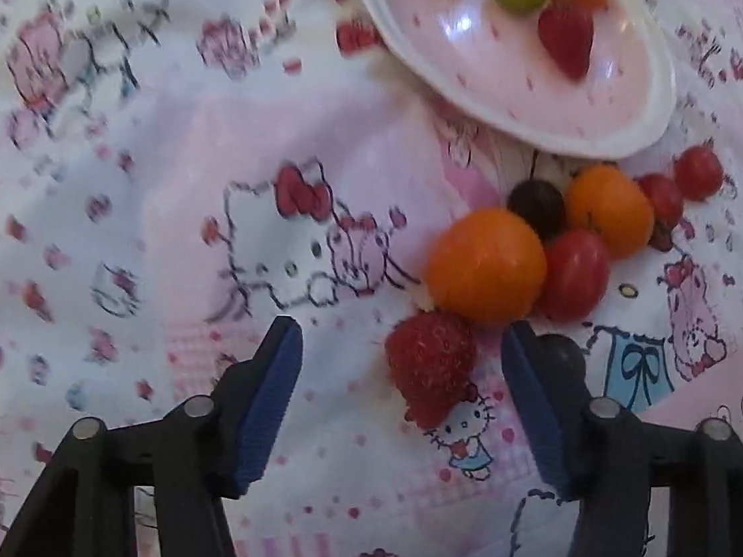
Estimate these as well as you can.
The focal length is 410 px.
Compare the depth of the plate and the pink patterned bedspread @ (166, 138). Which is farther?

the plate

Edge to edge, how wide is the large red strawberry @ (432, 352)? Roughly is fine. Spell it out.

twenty-eight millimetres

